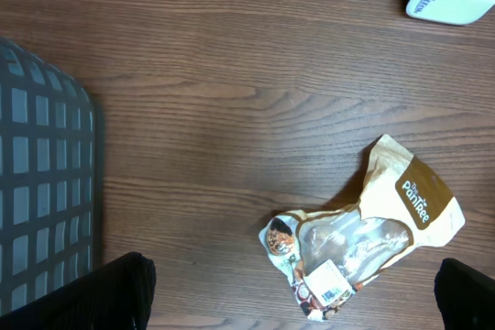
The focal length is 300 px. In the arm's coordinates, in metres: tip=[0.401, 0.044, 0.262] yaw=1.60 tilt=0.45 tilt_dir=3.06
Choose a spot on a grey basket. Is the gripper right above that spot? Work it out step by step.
Grey basket: pixel (49, 248)
Where the gripper would land: (279, 191)
Gap right in the image ≈ -0.189 m
Gap up in the image ≈ -0.038 m
Image right, in the arm's axes = (cos(yaw), sin(yaw)) = (cos(1.60), sin(1.60)) = (-0.029, 1.000)
Image up, in the arm's axes = (-sin(yaw), cos(yaw)) = (-1.000, -0.029)
Move = gap right × image right + gap up × image up = -0.189 × (-0.029, 1.000) + (-0.038) × (-1.000, -0.029) = (0.043, -0.188) m
Target = tip + move = (0.401, 0.044) + (0.043, -0.188) = (0.444, -0.144) m
Distance to move = √(0.043² + (-0.188)²) = 0.193 m
Lined up (within 0.02 m)? 0.193 ≥ 0.02, so no
